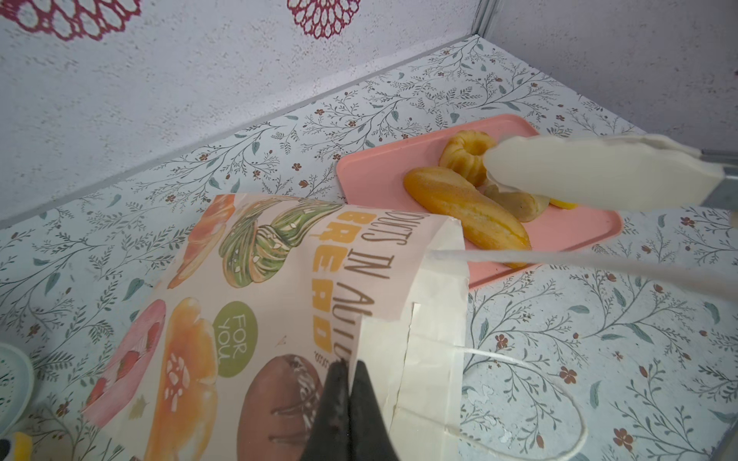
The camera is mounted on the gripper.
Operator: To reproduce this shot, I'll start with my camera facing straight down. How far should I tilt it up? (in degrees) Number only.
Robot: 31
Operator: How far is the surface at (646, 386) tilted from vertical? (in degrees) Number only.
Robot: 90
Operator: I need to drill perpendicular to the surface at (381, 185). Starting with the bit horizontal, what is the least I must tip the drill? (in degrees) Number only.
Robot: 89
